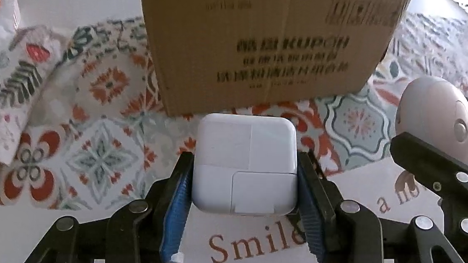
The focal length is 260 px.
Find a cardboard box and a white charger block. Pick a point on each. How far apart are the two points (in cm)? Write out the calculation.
Cardboard box: pixel (254, 14), depth ≈ 17.4 cm
White charger block: pixel (245, 168), depth ≈ 9.9 cm
Difference across the image ≈ 8.6 cm
Depth difference = 17.4 - 9.9 = 7.5 cm
Total distance = √(difference across the image² + depth difference²) = √(8.6² + 7.5²) = 11.4 cm
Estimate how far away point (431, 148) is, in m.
0.098
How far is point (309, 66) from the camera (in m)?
0.233
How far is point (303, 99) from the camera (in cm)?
27.9
